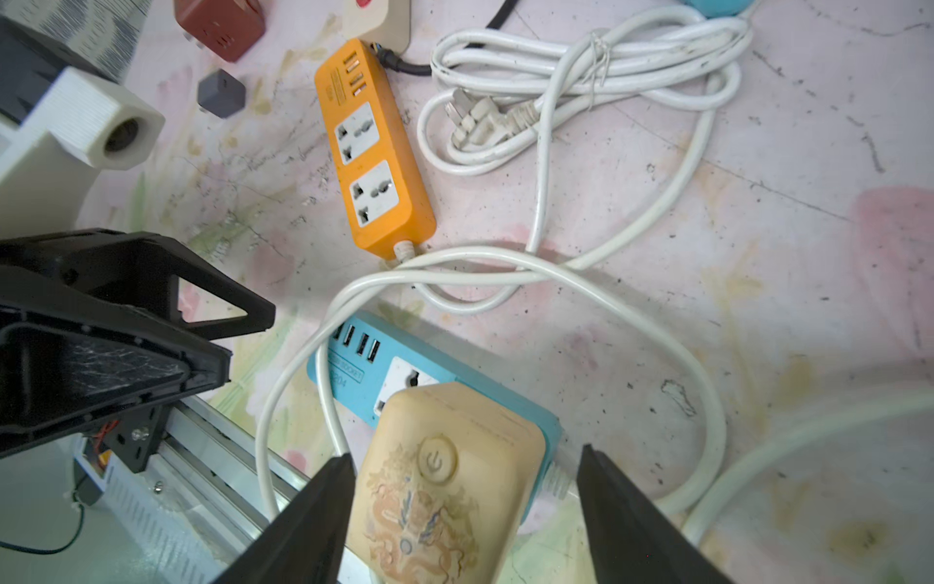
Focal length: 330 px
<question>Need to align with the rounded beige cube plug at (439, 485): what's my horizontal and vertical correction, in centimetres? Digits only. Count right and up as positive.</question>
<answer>(-0.8, -1.5)</answer>
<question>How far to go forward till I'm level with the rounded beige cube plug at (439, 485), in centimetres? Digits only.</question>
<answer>0.6</answer>
